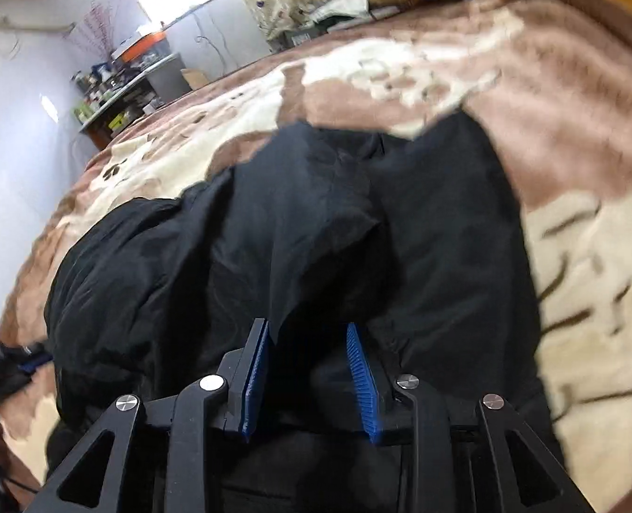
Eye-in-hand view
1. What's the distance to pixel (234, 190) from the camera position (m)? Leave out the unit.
0.198
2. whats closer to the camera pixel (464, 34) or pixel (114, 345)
pixel (114, 345)
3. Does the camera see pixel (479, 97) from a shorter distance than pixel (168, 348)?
no
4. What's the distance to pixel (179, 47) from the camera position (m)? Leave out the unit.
1.372
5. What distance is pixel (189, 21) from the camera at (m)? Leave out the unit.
1.252
